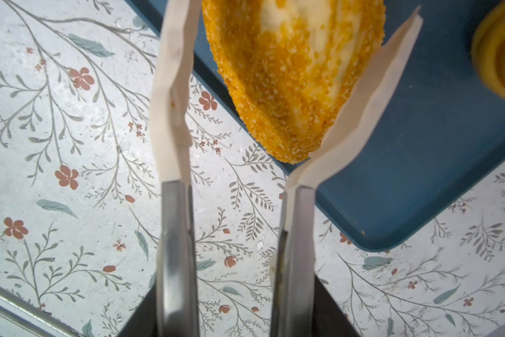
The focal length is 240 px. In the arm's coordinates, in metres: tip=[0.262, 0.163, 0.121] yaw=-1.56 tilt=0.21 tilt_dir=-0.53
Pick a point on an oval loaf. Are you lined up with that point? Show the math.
Oval loaf: pixel (289, 41)
Going straight down, the gripper lands at: (222, 164)
Offset right in the picture ≈ 0.028 m
Offset up in the picture ≈ 0.084 m
Picture right, in the arm's axes = (cos(yaw), sin(yaw)) = (cos(-1.56), sin(-1.56)) = (0.011, -1.000)
Picture up, in the arm's axes = (-sin(yaw), cos(yaw)) = (1.000, 0.011)
Move = offset right * picture right + offset up * picture up = 0.028 * (0.011, -1.000) + 0.084 * (1.000, 0.011) = (0.084, -0.027) m
Goal = tip + move = (0.262, 0.163) + (0.084, -0.027) = (0.346, 0.136) m
Length of the move = sqrt(0.084^2 + (-0.027)^2) = 0.088 m
Lined up (within 0.02 m)? 0.088 >= 0.02, so no
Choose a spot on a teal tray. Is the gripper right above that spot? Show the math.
Teal tray: pixel (420, 172)
Going straight down, the gripper lands at: (222, 164)
Offset right in the picture ≈ 0.176 m
Offset up in the picture ≈ -0.014 m
Picture right, in the arm's axes = (cos(yaw), sin(yaw)) = (cos(-1.56), sin(-1.56)) = (0.011, -1.000)
Picture up, in the arm's axes = (-sin(yaw), cos(yaw)) = (1.000, 0.011)
Move = offset right * picture right + offset up * picture up = 0.176 * (0.011, -1.000) + (-0.014) * (1.000, 0.011) = (-0.012, -0.176) m
Goal = tip + move = (0.262, 0.163) + (-0.012, -0.176) = (0.250, -0.013) m
Length of the move = sqrt((-0.012)^2 + (-0.176)^2) = 0.176 m
Lined up (within 0.02 m)? 0.176 >= 0.02, so no
